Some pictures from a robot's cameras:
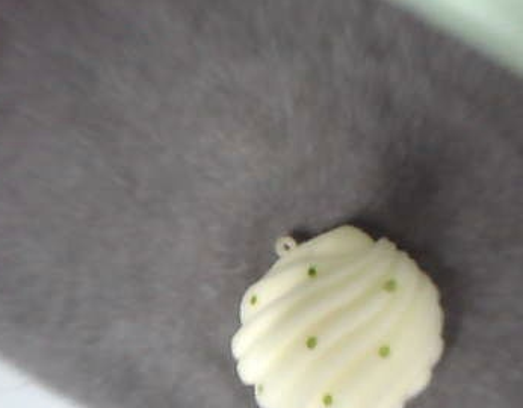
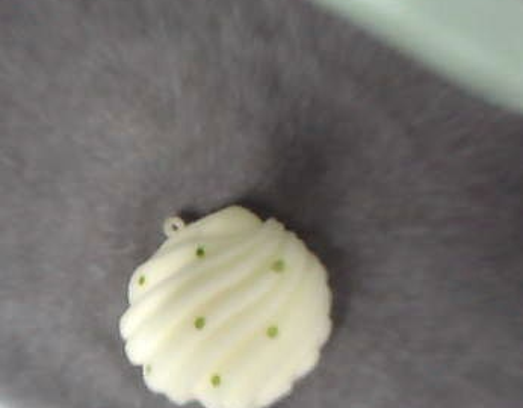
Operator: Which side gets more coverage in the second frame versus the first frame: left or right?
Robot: Right.
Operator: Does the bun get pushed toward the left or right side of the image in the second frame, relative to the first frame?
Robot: Left.
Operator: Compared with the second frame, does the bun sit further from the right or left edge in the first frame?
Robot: Left.
